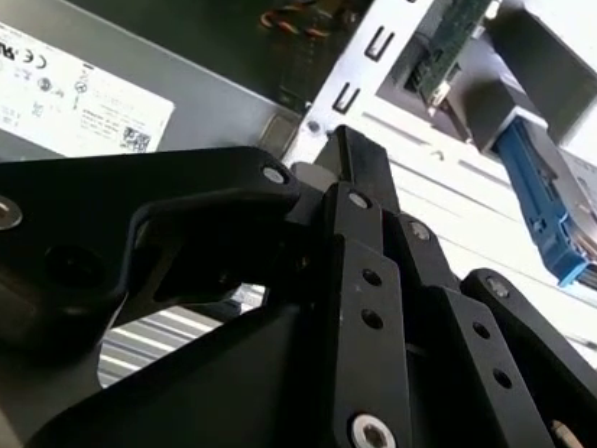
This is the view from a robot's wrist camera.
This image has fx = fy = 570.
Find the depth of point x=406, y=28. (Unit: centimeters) 18cm.
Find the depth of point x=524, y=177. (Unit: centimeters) 30cm.
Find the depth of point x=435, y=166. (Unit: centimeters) 40cm.
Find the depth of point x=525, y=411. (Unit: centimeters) 8cm.
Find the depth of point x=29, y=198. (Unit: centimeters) 8cm.
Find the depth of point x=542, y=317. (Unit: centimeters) 11cm.
